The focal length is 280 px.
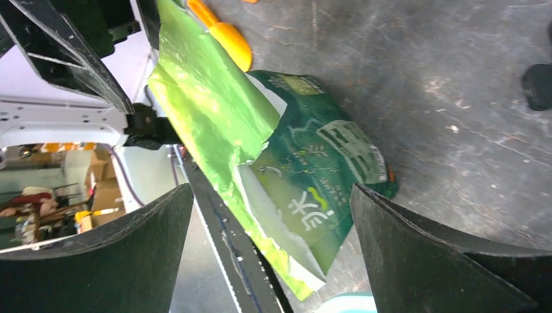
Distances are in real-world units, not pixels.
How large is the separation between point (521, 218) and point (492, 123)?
0.290ft

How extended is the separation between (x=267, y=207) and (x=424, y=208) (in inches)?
7.56

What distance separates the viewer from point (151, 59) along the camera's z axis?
79.7cm

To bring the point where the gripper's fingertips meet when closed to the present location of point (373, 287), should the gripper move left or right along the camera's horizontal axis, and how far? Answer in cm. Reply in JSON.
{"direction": "right", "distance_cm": 4.4}

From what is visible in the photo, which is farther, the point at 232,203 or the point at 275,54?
the point at 275,54

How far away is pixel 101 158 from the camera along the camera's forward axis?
2.802 m

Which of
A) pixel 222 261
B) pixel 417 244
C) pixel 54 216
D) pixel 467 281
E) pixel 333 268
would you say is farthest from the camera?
pixel 54 216

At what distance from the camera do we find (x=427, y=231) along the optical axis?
0.084 m

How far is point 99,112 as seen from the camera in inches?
20.74

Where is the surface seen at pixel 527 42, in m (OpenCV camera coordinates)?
(0.218, -0.099, 0.240)

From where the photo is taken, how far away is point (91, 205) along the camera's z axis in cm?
283.5

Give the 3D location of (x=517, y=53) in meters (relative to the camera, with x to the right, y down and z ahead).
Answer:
(0.214, -0.092, 0.245)

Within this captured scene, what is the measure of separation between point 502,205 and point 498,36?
15.5 cm

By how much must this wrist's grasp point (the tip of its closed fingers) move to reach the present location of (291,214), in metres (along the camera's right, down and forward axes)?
(0.015, 0.028, 0.074)

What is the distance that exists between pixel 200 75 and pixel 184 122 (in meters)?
0.047

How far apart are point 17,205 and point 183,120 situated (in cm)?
526.2

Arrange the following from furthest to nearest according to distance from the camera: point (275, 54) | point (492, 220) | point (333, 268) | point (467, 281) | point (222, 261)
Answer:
point (222, 261), point (275, 54), point (333, 268), point (492, 220), point (467, 281)

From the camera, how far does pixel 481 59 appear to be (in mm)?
263

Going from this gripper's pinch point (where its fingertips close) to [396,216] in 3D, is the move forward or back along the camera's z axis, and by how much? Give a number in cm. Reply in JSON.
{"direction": "back", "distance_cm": 5.1}

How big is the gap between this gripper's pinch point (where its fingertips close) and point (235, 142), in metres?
0.090

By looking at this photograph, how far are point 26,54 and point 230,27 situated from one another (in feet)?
1.217

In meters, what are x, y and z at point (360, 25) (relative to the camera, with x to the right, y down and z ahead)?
(0.107, -0.164, 0.348)

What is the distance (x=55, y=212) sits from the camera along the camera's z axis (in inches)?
163.36

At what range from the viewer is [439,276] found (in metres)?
0.070

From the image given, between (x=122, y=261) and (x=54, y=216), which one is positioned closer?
(x=122, y=261)

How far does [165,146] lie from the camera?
0.757m
